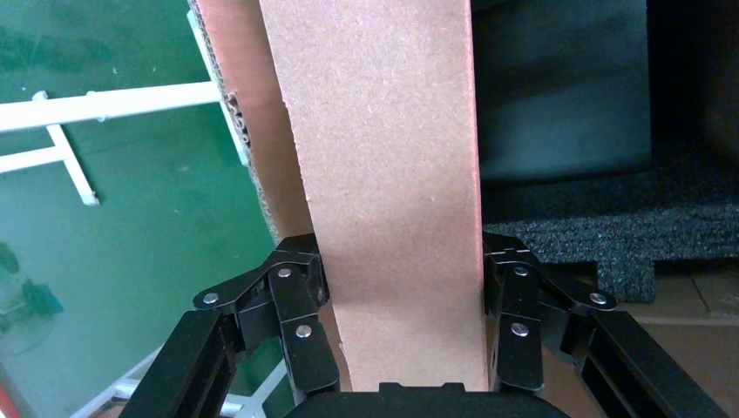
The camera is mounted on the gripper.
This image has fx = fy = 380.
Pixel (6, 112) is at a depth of 0.619 meters.
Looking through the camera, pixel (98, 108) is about 0.729 meters away.
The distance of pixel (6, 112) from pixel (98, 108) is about 0.136 meters.
